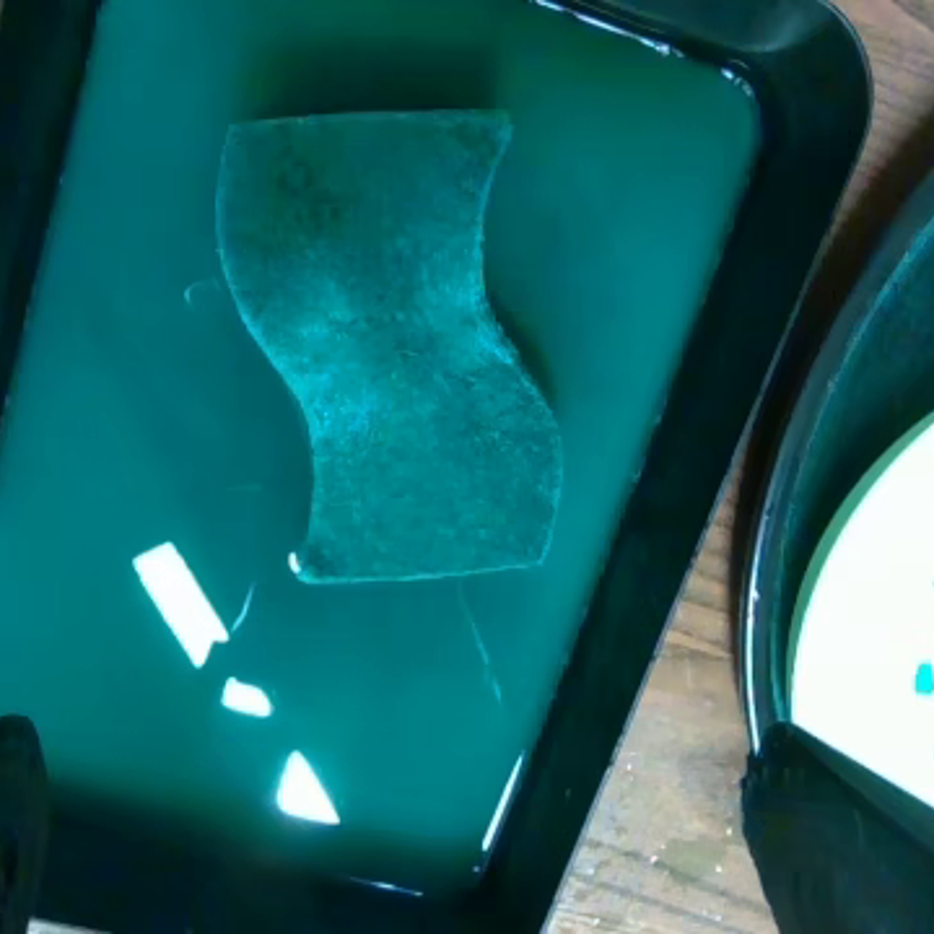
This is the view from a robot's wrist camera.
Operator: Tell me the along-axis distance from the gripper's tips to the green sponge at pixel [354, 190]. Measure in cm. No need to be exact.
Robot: Close to 13 centimeters.
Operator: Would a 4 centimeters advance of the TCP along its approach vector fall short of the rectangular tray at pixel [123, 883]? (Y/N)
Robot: Y
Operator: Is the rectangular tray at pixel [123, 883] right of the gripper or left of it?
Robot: Confirmed: left.
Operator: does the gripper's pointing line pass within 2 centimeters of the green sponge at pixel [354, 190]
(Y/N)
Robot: N
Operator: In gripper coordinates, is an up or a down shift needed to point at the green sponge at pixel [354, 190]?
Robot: It's up.
